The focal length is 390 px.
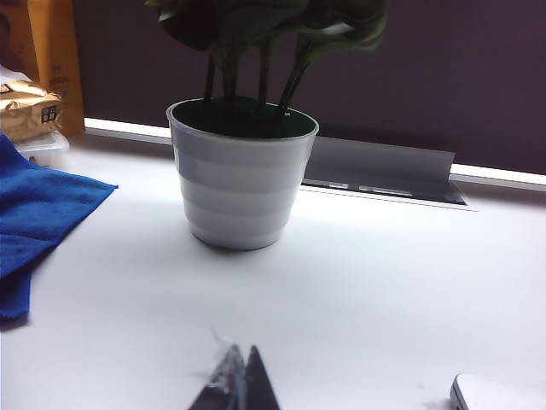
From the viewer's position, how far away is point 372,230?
49.2 cm

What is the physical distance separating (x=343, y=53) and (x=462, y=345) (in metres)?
0.479

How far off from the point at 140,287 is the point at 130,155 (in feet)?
1.128

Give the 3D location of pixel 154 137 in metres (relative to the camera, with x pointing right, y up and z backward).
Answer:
(-0.227, 0.123, -0.701)

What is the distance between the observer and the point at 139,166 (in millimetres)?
593

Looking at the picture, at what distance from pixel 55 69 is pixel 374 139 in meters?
0.538

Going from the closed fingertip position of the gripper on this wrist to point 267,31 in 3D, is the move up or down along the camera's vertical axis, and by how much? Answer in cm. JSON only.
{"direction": "up", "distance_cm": 17.6}

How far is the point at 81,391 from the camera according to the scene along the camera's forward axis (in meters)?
0.249

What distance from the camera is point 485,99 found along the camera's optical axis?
656mm

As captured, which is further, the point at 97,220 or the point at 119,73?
the point at 119,73

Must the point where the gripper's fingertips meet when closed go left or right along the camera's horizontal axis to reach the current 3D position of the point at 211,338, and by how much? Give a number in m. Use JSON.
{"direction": "left", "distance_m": 0.044}

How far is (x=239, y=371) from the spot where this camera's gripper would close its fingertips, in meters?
0.200

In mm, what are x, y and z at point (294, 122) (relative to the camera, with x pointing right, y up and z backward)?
(16, 93, -433)

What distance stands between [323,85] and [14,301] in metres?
0.531

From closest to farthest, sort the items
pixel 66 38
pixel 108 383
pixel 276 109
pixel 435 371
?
pixel 108 383 → pixel 435 371 → pixel 276 109 → pixel 66 38

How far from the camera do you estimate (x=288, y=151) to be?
0.362m

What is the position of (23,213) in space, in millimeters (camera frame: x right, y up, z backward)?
(-279, -8, -423)

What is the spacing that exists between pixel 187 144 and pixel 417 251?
0.948 feet

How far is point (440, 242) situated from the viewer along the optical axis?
0.484 meters

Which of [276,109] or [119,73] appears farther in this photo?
[119,73]

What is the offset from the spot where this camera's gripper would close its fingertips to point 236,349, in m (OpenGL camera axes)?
(-0.024, -0.071, -0.199)

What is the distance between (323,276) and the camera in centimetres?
39.1

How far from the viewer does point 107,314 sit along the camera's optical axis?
0.311 metres

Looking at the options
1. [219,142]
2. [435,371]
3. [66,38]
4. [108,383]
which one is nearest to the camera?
[108,383]

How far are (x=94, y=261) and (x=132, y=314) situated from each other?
0.289 feet

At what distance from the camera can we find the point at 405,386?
282mm

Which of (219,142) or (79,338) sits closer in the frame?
(79,338)
